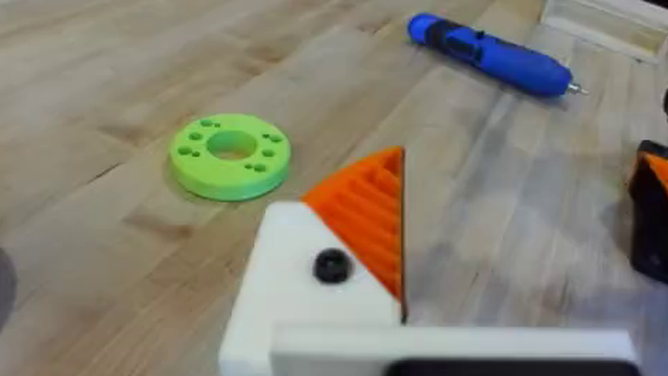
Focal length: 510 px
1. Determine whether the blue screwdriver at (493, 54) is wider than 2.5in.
no
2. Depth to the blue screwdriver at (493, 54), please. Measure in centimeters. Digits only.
60.4
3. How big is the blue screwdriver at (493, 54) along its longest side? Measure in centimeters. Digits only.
22.9
